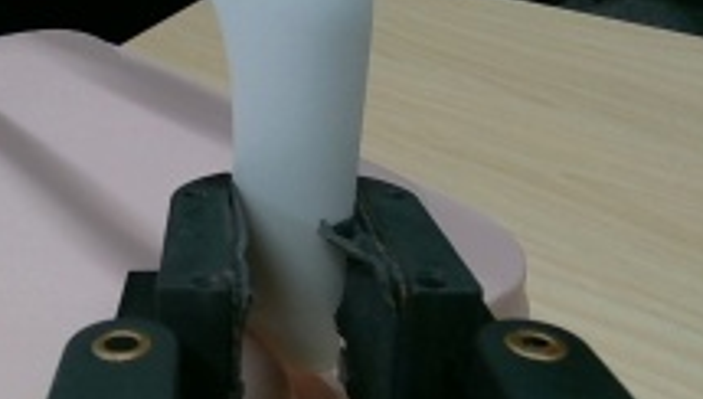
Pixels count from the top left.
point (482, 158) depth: 16.9 in.
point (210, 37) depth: 22.9 in.
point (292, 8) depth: 3.1 in.
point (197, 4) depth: 24.9 in.
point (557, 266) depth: 14.3 in.
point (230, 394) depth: 2.9 in.
